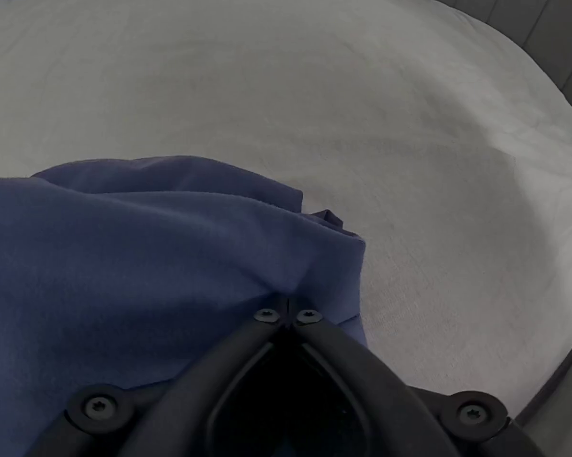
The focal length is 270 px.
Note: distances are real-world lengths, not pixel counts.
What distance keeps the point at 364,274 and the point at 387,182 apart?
69 mm

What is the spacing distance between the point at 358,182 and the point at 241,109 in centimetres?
9.8

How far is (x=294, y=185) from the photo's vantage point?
0.159 meters

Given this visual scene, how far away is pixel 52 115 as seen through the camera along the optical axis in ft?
0.490

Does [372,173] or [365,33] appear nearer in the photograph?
[372,173]

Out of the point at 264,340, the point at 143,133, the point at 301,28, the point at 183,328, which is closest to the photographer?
the point at 264,340

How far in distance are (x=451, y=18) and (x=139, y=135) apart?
83.4 cm

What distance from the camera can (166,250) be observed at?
0.106 metres

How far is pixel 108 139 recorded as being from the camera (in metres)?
0.150

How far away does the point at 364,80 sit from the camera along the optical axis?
231 millimetres

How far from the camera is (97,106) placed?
16.1 centimetres

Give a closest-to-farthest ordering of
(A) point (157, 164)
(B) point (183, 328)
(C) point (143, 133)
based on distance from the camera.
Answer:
(B) point (183, 328), (A) point (157, 164), (C) point (143, 133)

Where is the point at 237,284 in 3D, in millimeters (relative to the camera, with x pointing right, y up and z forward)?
(-20, -24, 114)

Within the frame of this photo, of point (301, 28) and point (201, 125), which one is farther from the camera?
point (301, 28)

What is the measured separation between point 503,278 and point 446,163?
0.332 ft

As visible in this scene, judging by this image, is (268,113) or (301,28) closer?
(268,113)

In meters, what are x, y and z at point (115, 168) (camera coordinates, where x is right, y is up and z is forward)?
(-0.089, 0.027, 0.122)

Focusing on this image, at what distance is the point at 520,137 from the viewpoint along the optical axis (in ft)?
0.801

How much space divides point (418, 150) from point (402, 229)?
0.080 metres

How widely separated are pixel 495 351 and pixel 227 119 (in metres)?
0.236

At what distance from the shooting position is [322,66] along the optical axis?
0.758 feet

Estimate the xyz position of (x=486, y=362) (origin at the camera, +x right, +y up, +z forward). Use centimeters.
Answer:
(11.8, -8.8, 12.5)

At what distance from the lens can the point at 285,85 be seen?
0.674 ft
